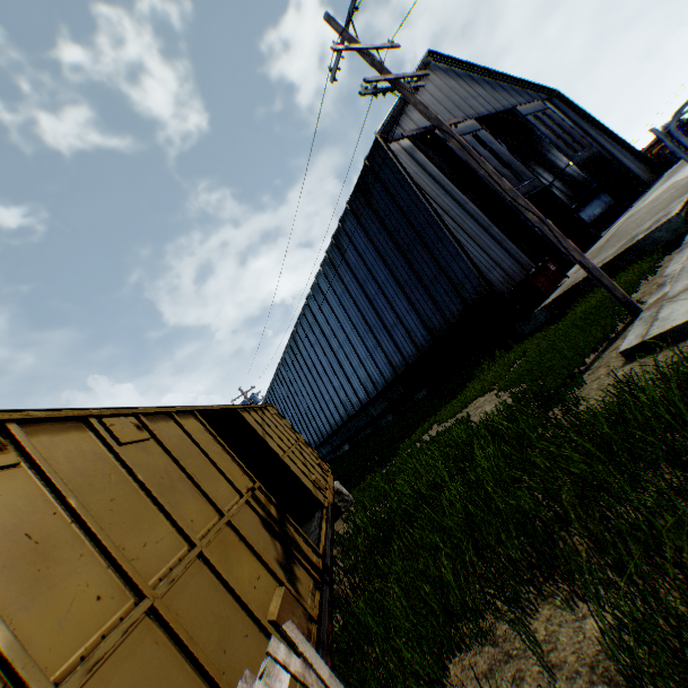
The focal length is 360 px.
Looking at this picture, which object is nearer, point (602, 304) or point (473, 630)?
point (473, 630)

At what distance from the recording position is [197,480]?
13.7ft

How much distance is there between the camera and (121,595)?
2.31 meters

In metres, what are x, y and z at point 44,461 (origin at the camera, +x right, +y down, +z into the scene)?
(-2.10, 0.82, 2.57)

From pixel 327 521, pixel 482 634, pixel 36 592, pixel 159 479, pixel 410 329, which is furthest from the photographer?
pixel 410 329

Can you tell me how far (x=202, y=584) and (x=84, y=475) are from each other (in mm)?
1298

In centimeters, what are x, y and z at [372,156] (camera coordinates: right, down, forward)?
(142, -946, 1808)

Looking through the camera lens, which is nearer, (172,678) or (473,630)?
(172,678)

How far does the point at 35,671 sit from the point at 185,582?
132 centimetres

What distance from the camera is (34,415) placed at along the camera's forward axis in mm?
2801

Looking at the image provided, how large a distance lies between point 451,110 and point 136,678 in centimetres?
2707

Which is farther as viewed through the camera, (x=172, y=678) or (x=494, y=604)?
(x=494, y=604)

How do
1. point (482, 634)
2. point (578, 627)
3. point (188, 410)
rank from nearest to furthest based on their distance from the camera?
point (578, 627)
point (482, 634)
point (188, 410)

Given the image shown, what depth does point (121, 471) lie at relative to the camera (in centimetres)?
327

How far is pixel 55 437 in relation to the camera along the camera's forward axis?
2.93 metres

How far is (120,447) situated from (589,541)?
168 inches

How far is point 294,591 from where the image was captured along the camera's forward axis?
4.04 m

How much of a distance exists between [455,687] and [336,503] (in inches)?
348

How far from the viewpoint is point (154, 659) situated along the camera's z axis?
2167mm

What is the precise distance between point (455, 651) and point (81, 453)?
3579 mm

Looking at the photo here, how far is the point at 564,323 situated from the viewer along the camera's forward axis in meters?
10.4

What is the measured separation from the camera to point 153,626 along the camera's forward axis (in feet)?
7.64

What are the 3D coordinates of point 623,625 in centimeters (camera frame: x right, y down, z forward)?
(144, 145, 187)
